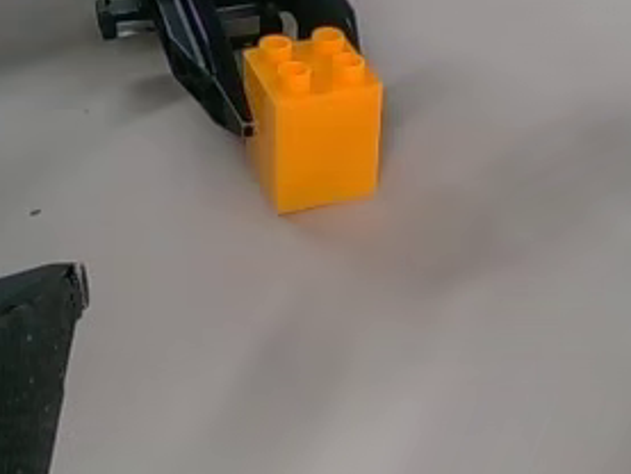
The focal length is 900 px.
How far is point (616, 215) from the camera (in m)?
0.270
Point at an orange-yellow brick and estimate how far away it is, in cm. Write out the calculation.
Position in the image: (315, 94)
Endpoints: (311, 40), (320, 204)
Size in pixels = √((320 − 311)² + (204 − 40)²) = 164 px
True size ≈ 4.9 cm
Distance = focal length × true size / size in pixels = 900 × 4.9 / 164 = 26.9 cm
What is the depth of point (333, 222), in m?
0.273
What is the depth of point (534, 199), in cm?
27.7
